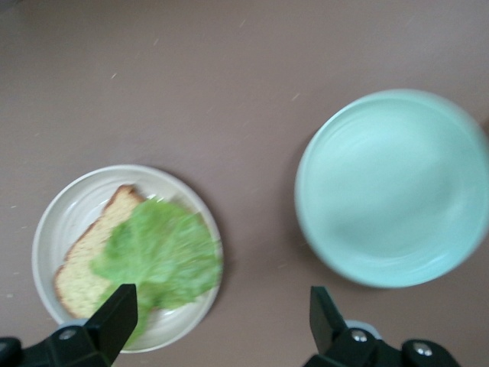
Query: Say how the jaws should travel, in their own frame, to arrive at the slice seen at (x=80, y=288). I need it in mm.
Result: The TCP reaches the slice seen at (x=80, y=288) after a tool-frame translation of 161 mm to the left, 65 mm down and 137 mm forward.
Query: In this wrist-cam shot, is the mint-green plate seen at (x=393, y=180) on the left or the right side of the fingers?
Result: Right.
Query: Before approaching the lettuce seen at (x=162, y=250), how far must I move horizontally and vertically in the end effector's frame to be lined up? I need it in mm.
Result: The alignment correction needed for the lettuce seen at (x=162, y=250) in the end effector's frame is 72 mm to the left and 21 mm down.
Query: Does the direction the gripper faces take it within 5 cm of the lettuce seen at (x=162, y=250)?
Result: no
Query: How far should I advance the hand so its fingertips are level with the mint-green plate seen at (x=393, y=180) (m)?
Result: 0.159 m from the fingertips.
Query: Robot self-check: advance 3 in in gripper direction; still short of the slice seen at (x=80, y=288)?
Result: yes
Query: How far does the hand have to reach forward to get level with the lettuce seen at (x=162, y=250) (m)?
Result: 0.129 m more.
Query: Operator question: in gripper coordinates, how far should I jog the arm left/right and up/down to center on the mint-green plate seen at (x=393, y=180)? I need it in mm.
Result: Move 171 mm to the right and 47 mm up.
